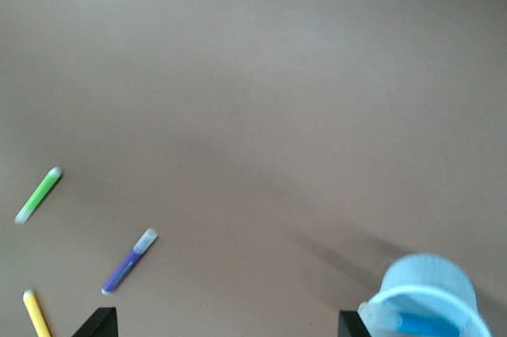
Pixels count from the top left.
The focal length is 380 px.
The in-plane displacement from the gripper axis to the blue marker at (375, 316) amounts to 10.9 centimetres to the right and 6.5 centimetres down.
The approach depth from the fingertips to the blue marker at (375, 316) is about 13.3 centimetres.
